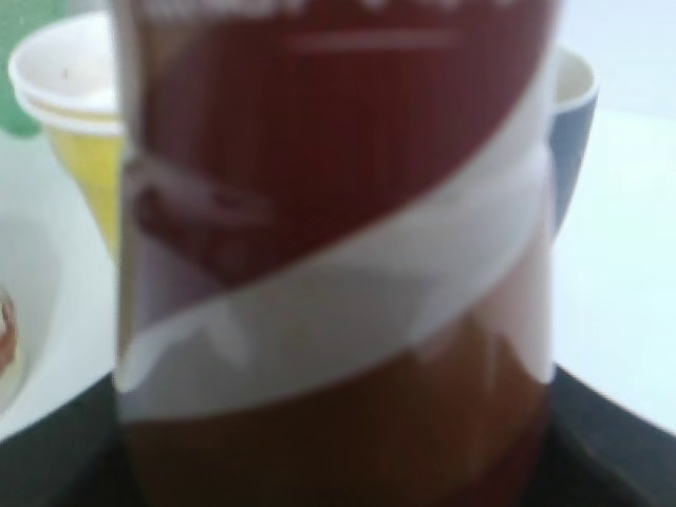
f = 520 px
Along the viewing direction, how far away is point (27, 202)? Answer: Looks like 23.6 centimetres.
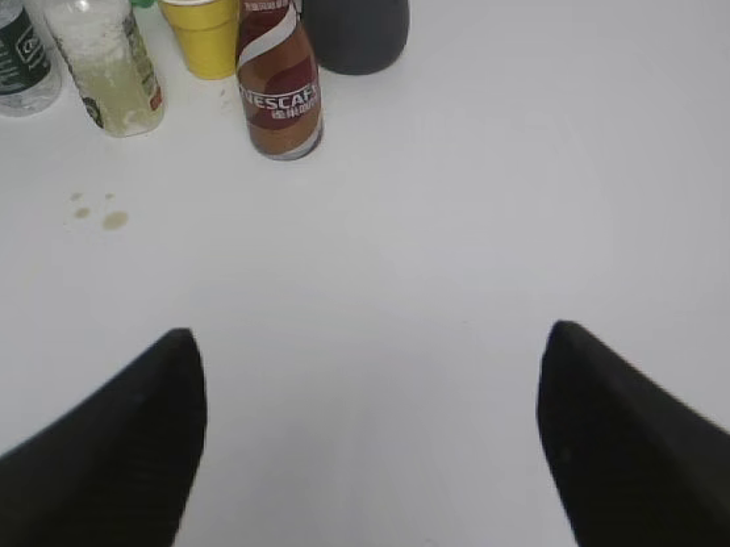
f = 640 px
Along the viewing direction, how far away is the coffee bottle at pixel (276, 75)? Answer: Looks like 41.3 centimetres.
